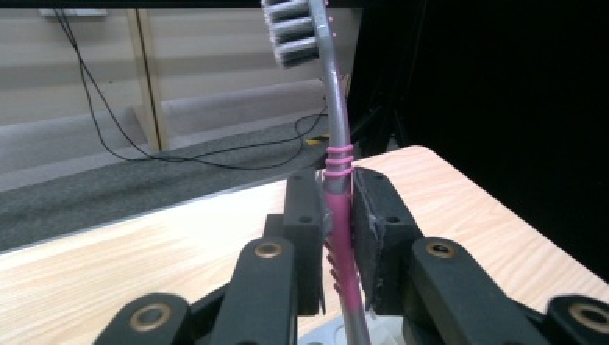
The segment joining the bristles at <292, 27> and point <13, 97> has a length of 140.8 centimetres.
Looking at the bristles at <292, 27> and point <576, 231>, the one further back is point <576, 231>.
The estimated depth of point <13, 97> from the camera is 110.8 centimetres.
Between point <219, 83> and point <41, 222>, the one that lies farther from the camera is point <219, 83>.
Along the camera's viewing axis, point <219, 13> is 130.9 centimetres out.
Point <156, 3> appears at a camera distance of 82.5 centimetres.
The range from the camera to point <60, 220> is 119.2 centimetres.
